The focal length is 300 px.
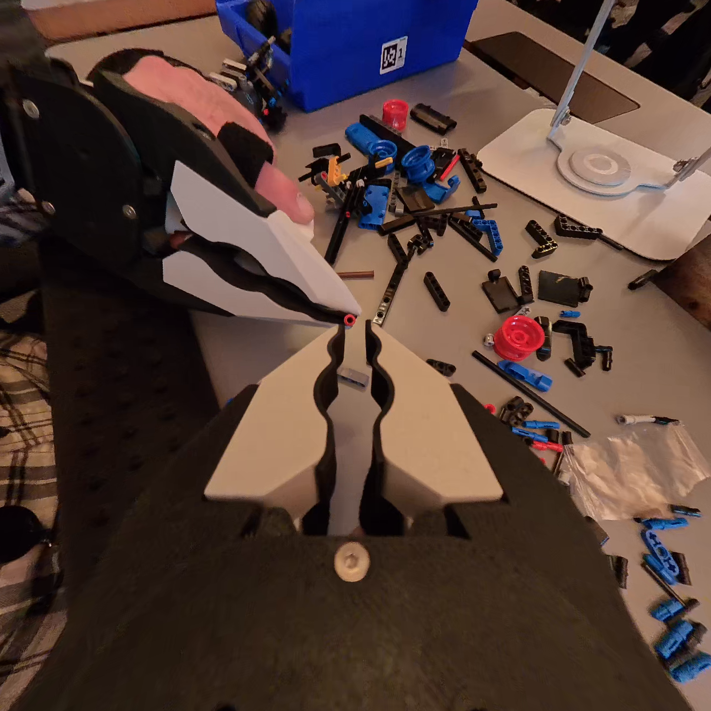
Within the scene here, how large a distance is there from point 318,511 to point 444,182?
34.5cm

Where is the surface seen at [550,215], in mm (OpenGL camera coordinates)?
(201, 144, -308)

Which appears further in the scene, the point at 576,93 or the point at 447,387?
the point at 576,93

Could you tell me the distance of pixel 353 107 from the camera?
0.39 m

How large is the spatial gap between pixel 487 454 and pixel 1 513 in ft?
0.87

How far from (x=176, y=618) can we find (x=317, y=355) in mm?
76

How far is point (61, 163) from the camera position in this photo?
12.6cm

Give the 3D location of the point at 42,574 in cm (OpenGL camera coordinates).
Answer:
(-19.3, -13.5, -18.4)

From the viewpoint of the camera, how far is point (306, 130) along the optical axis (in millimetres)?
370

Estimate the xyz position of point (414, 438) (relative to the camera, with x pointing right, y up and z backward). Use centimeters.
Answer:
(1.5, -2.1, -7.6)

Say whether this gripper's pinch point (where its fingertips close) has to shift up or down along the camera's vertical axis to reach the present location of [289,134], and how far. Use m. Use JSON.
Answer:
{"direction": "up", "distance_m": 0.257}

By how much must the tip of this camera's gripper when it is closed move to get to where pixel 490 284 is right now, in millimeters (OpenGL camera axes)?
(119, 48, -112)

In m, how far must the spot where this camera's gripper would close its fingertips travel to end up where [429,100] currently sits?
0.42

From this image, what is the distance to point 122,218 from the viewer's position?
0.14 metres

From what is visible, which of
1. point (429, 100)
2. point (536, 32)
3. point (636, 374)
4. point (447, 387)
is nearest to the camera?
point (447, 387)

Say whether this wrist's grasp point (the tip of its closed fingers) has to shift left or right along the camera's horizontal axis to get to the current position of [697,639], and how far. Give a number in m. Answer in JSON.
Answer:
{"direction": "right", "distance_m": 0.183}

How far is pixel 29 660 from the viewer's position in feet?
0.60

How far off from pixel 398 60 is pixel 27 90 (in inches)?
17.55

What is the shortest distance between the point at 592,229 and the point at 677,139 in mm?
230

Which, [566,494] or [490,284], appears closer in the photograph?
[566,494]

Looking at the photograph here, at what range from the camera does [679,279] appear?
0.25 m

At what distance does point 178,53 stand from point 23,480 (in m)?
0.59

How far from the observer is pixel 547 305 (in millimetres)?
259

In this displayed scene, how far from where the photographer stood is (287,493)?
6.5 cm

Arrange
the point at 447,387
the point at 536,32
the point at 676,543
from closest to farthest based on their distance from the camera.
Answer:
the point at 447,387 → the point at 676,543 → the point at 536,32

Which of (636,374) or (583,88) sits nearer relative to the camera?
(636,374)

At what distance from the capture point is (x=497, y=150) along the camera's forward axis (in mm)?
348
